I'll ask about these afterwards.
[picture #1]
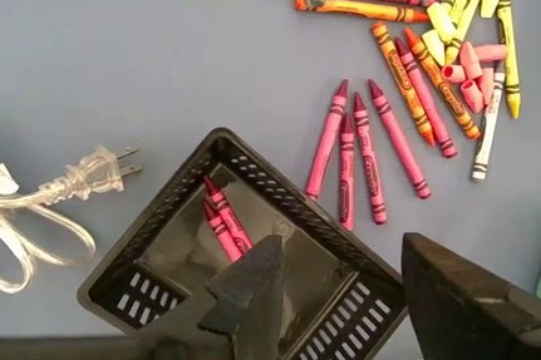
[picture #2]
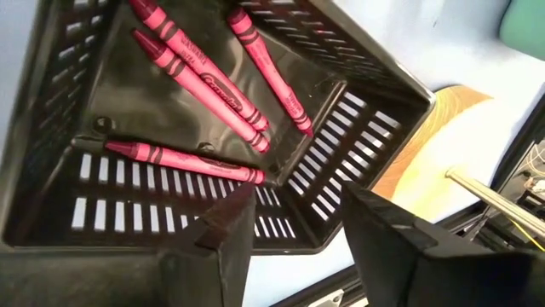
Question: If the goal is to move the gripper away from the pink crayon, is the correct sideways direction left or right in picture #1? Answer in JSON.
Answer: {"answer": "left"}

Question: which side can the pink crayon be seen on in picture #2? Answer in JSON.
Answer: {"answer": "left"}

